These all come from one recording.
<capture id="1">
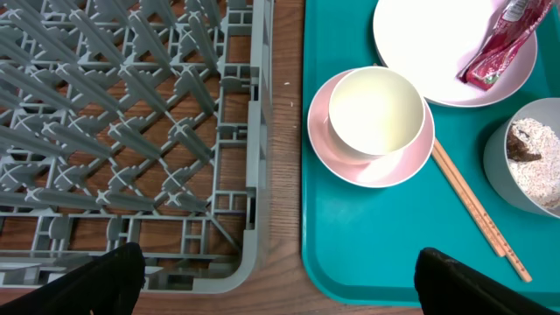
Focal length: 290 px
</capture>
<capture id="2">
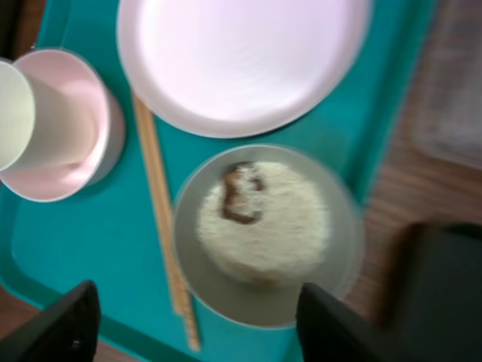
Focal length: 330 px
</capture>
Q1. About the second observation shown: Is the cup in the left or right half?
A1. Left

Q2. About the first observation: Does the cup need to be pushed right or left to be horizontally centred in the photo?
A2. Left

